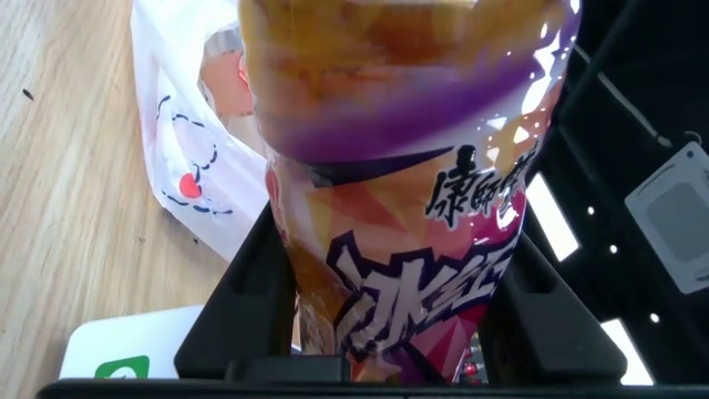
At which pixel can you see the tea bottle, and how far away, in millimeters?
(411, 211), 66 millimeters

